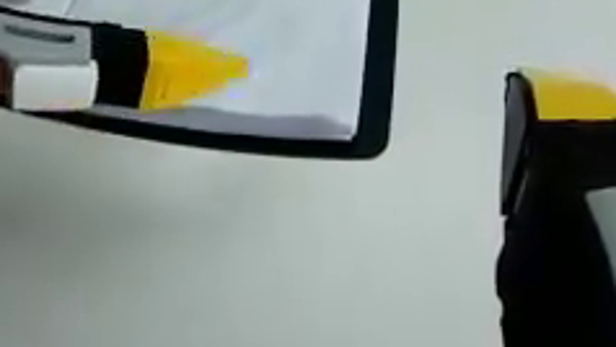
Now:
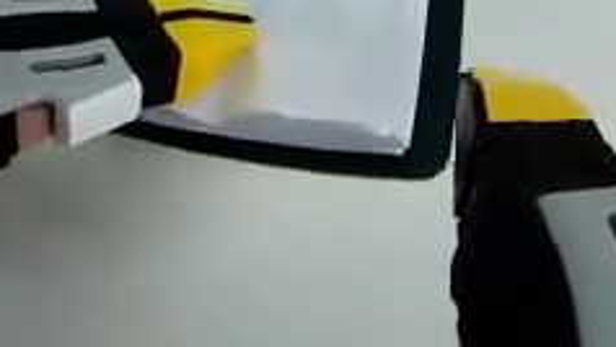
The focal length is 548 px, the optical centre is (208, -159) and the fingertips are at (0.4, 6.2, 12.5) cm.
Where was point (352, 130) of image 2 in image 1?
[304, 122]
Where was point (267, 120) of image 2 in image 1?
[233, 117]
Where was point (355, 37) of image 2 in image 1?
[306, 51]
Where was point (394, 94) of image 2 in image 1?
[342, 94]
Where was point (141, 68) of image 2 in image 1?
[103, 60]
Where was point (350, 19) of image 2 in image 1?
[301, 38]
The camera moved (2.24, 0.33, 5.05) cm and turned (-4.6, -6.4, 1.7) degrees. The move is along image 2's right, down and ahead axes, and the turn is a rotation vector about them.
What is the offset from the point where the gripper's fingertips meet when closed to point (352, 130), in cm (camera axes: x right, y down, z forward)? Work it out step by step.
Match in image 1: (304, 122)
Lens distortion: noticeable, but triangulation still works here
With the camera's turn undone = (304, 122) rotated by (4.6, 6.4, -1.7) degrees = (371, 71)
Disparity in y = 71 - 130 = -59 px
Pixels from centre = 71 - (-159) = 230 px
Depth = (focal length * move down - pixels from centre * move ahead) / disparity = (548 * 0.33 - 230 * 5.05) / (-59) = (180.84 - 1161.5) / (-59) = -980.66 / (-59) = 16.6 cm
Right of the camera: about 5.0 cm
Down from the camera: about 10.0 cm
Offset = (right, down, depth) - fingertips = (5.0, 10.0, 16.6) - (0.4, 6.2, 12.5) = (4.6, 3.8, 4.1) cm
Would closing now pinch that exact spot? no
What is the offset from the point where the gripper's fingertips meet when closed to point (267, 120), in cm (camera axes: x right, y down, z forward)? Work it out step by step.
Match in image 1: (233, 117)
Lens distortion: too large to triangulate
Depth by eye: about 18.9 cm
Right of the camera: about 2.3 cm
Down from the camera: about 10.6 cm
Offset = (right, down, depth) - fingertips = (2.3, 10.6, 18.9) - (0.4, 6.2, 12.5) = (1.9, 4.4, 6.4) cm
Would closing now pinch that exact spot? no
